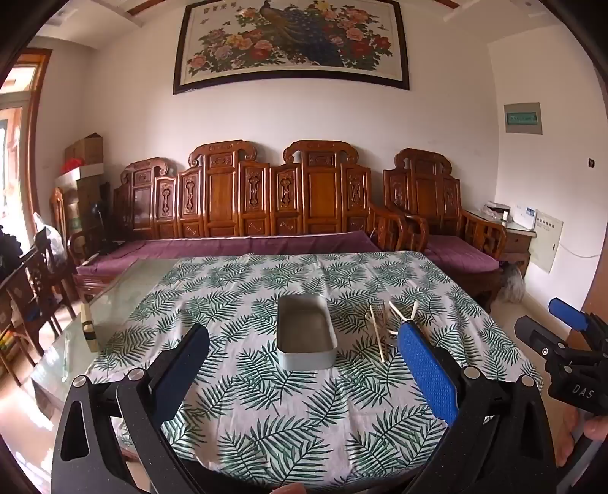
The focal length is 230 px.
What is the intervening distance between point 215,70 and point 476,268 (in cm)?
222.1

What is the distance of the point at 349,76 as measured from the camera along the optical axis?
50.99 inches

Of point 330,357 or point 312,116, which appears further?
point 312,116

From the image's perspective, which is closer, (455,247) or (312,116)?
(455,247)

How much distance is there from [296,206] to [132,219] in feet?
4.484

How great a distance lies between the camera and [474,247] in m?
1.328

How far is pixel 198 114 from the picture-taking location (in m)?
1.379

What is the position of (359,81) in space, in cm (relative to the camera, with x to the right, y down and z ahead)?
(40.9, -130.4, 132.6)

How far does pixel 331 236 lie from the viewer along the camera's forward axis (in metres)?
1.519

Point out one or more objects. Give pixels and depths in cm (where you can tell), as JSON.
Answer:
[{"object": "grey rectangular tin box", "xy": [306, 331], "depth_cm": 54.8}, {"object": "small box", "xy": [88, 326]}, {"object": "glass tabletop", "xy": [114, 300]}, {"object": "leaf-print tablecloth", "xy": [289, 410], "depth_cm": 34.8}]

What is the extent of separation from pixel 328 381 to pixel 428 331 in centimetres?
30.1

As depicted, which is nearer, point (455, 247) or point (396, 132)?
point (455, 247)

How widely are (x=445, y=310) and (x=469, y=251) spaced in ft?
3.115

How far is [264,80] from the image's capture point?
1313 millimetres

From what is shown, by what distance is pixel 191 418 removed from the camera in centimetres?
30.9

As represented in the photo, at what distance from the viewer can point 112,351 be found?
413 millimetres

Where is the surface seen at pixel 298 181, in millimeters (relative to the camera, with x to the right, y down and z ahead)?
(-34, -526, 1541)

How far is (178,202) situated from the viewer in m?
1.534
